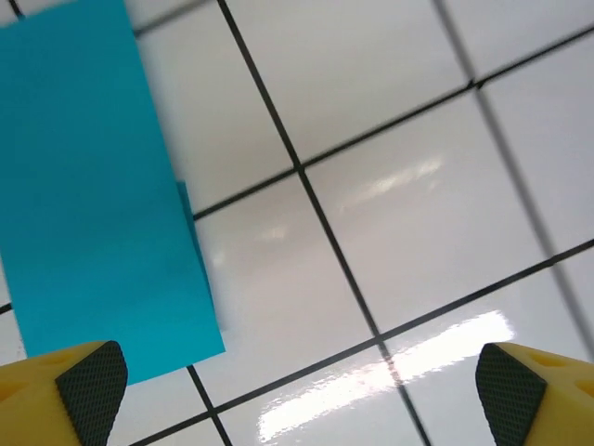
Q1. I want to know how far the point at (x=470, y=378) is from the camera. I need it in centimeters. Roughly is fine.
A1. 20

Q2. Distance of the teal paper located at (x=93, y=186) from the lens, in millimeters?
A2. 188

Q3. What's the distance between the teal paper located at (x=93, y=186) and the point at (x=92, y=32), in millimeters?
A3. 79

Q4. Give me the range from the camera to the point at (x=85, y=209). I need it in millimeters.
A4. 188

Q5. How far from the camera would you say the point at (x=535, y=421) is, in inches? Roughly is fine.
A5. 3

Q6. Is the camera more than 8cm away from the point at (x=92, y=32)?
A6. Yes.

